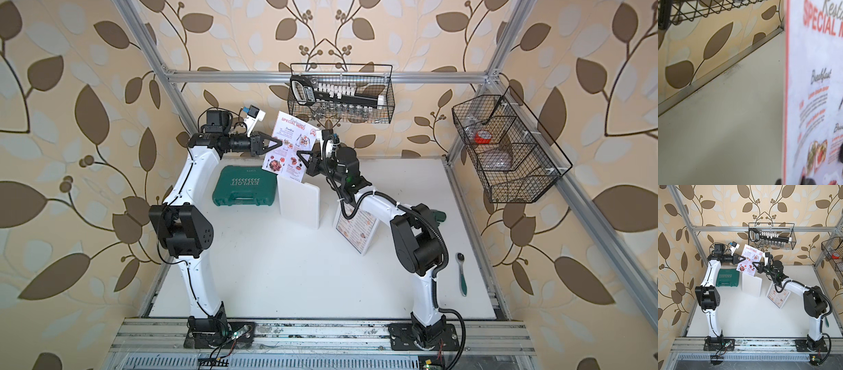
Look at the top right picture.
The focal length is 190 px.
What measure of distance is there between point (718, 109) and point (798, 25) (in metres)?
0.46

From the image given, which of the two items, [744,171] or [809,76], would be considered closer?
[809,76]

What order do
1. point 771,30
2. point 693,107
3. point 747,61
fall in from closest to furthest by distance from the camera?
1. point 693,107
2. point 747,61
3. point 771,30

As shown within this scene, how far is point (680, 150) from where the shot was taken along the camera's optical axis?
42.7 cm

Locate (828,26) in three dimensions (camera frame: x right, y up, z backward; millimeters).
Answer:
(34, 27, -76)

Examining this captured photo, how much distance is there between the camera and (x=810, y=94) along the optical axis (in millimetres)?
79

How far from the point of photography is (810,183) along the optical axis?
0.278 ft

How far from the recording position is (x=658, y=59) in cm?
40.4

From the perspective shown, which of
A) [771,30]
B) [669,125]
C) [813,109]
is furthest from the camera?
[771,30]

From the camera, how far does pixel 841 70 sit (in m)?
0.10

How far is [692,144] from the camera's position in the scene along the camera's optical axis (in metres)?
0.44

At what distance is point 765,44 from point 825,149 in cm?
64.0

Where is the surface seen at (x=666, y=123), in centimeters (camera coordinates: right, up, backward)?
(-16.6, -5.8, -45.6)

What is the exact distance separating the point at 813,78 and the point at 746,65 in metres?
0.55

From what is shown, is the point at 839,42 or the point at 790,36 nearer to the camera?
the point at 790,36

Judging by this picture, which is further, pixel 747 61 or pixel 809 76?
pixel 747 61

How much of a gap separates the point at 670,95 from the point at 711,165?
19.0 centimetres

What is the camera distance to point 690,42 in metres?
0.45

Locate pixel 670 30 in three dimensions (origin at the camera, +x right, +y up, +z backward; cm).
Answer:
(-13.8, 10.7, -38.4)

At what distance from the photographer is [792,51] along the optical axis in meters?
0.06

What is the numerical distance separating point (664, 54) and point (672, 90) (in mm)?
114

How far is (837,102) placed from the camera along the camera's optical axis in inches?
4.23

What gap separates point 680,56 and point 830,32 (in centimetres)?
41.5
